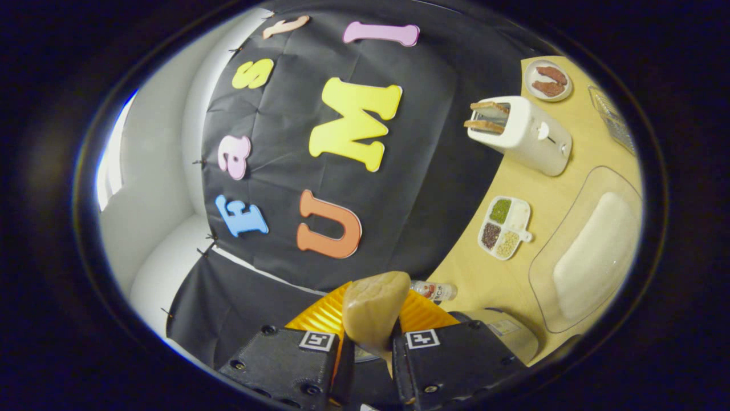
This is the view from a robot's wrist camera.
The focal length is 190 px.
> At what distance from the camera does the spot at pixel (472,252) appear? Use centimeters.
51.0 centimeters
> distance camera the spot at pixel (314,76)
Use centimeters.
53.1 centimeters
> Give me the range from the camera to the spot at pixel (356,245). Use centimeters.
80.4 centimeters
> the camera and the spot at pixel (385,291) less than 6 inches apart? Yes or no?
yes
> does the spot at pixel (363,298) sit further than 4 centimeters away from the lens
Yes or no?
yes
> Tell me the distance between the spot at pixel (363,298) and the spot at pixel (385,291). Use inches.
0.4 inches
